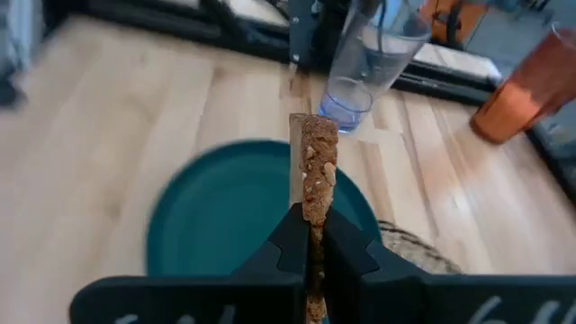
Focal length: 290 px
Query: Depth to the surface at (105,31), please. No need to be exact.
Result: About 39 centimeters.
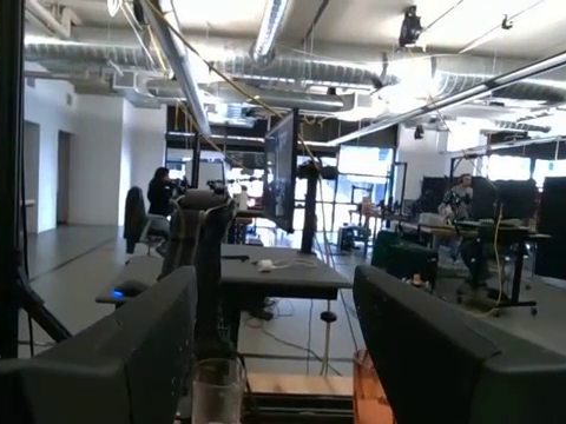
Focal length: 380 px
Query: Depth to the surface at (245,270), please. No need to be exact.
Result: About 124 centimeters.
